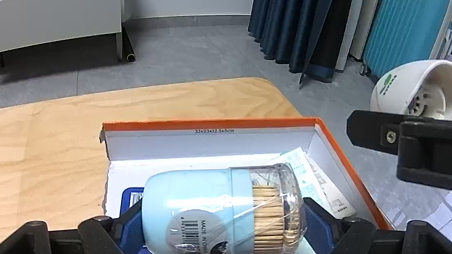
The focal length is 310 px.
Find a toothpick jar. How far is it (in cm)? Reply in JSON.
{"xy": [224, 216], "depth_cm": 12.4}
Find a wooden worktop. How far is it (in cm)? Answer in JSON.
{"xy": [5, 157], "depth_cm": 26.4}
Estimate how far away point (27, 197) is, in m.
0.232
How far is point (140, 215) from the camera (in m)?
0.127
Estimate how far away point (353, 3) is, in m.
1.199
